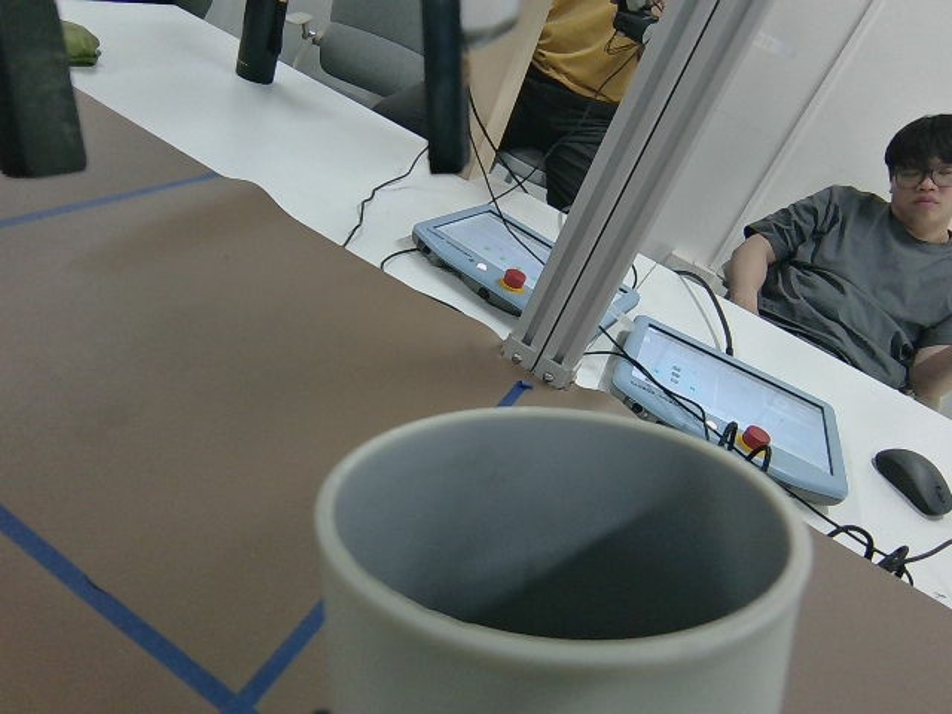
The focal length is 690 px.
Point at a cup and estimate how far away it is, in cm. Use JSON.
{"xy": [527, 558], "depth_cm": 13.9}
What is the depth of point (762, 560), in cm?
11.0
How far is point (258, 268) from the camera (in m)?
0.613
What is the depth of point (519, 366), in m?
0.621
